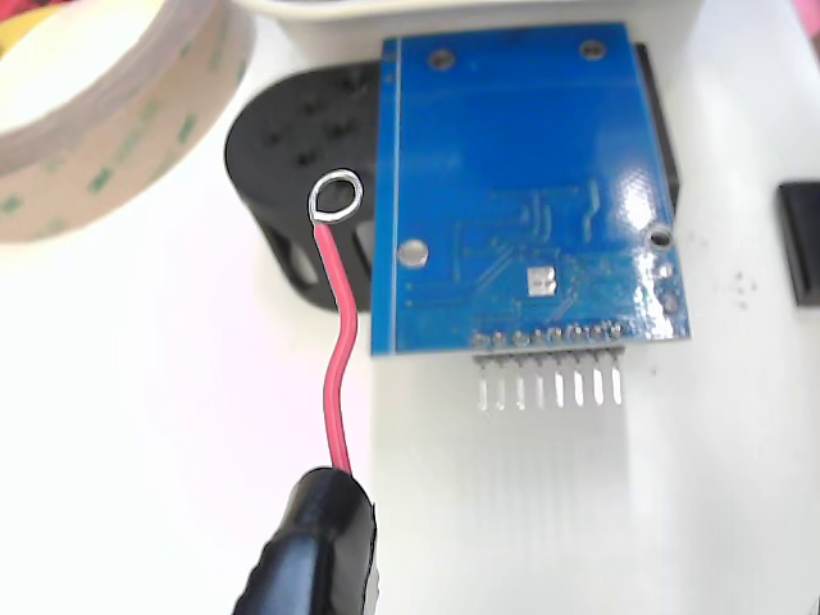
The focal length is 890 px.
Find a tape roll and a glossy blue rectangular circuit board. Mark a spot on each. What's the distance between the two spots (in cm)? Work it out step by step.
Tape roll: at (103, 115), depth ≈ 34.4 cm
Glossy blue rectangular circuit board: at (527, 191), depth ≈ 25.8 cm
Gap across the image ≈ 17.5 cm
Depth gap = 34.4 - 25.8 = 8.6 cm
Straight-line distance = √(gap across the image² + depth gap²) = √(17.5² + 8.6²) = 19.5 cm
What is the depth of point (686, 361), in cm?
30.3
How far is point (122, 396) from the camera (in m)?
0.329
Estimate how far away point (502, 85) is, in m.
0.283
